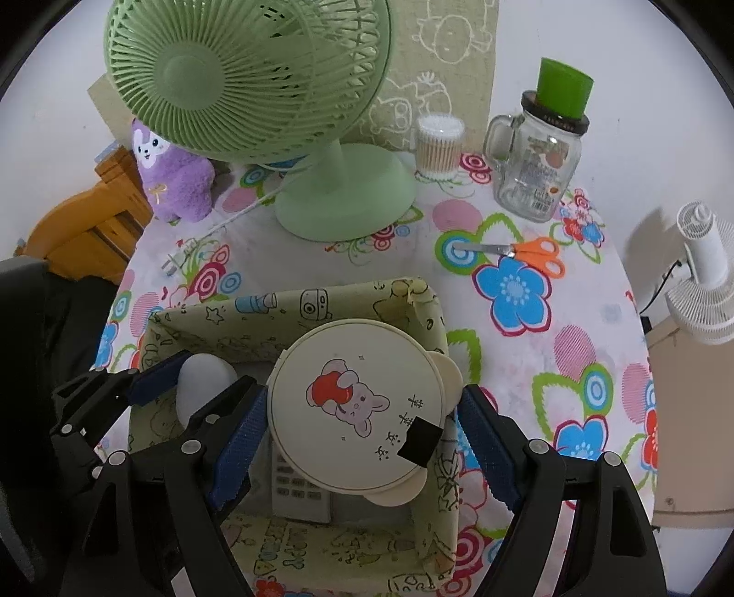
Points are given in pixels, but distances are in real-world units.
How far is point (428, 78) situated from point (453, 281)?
0.856 ft

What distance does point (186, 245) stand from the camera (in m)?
0.321

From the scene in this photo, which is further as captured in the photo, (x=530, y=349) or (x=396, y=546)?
(x=530, y=349)

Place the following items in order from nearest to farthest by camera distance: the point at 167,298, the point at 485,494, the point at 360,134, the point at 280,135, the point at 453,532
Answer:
the point at 453,532
the point at 280,135
the point at 485,494
the point at 167,298
the point at 360,134

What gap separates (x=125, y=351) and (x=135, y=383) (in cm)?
23.2

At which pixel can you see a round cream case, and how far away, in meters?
(363, 407), 0.107 meters

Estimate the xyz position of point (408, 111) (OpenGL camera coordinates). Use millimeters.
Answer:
(58, 267, -301)

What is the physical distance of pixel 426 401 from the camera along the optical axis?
107 millimetres

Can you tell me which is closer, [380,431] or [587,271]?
[380,431]

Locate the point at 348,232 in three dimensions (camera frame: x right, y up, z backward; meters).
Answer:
(-0.017, 0.085, -0.287)

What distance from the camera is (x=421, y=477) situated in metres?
0.100

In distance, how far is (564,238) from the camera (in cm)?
26.3

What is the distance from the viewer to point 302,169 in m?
0.318

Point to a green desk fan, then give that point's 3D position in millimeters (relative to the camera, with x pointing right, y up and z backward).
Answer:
(294, 115), at (-42, 117, -132)

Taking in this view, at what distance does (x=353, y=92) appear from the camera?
128 mm

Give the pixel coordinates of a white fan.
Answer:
(702, 280)

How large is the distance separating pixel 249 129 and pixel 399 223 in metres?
0.188

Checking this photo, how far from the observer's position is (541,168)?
8.31 inches

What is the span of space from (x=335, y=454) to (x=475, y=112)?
40.7cm

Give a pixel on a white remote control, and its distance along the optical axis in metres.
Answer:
[301, 494], 0.164 metres

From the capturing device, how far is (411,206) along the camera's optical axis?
301 mm
